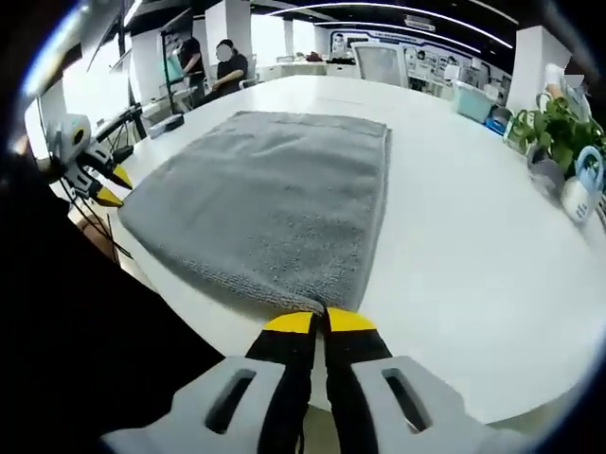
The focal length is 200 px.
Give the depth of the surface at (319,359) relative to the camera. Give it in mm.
about 100 mm
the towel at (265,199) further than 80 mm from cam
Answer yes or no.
yes
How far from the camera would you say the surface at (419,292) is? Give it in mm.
about 127 mm
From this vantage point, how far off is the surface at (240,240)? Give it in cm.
about 15.3 cm
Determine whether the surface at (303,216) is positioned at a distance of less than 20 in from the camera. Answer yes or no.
yes
